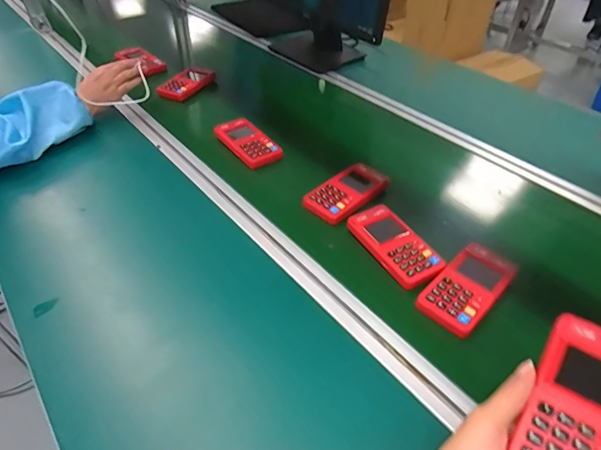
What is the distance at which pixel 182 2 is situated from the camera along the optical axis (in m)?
1.42

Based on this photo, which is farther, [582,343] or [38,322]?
[38,322]

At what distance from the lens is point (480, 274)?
530 millimetres

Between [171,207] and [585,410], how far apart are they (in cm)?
60.5

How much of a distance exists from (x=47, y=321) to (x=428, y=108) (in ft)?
3.16

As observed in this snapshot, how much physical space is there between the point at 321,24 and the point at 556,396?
0.95 metres

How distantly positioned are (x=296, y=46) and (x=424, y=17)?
3.199ft

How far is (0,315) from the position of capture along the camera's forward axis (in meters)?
1.27

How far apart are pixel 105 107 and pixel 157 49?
0.87 m

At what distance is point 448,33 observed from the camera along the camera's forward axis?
5.877 ft

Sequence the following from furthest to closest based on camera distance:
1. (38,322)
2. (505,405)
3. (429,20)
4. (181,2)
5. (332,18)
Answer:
(429,20) → (181,2) → (332,18) → (38,322) → (505,405)

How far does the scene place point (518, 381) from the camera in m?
0.34

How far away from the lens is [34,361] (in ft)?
1.73

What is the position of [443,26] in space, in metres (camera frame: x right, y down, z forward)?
(0.614, -0.852, 1.788)

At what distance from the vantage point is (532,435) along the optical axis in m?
0.32

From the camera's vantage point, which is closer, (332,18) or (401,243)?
(401,243)

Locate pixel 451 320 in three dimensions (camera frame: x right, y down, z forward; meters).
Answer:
(0.174, 0.110, 0.483)

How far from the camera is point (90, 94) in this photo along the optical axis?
2.628 ft

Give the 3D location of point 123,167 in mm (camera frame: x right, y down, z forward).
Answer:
(-314, -101, 738)

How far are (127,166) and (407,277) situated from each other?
519mm

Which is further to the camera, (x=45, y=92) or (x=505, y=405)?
(x=45, y=92)

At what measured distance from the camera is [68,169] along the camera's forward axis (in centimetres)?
72.9

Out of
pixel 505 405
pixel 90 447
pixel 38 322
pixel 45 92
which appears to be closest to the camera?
pixel 505 405
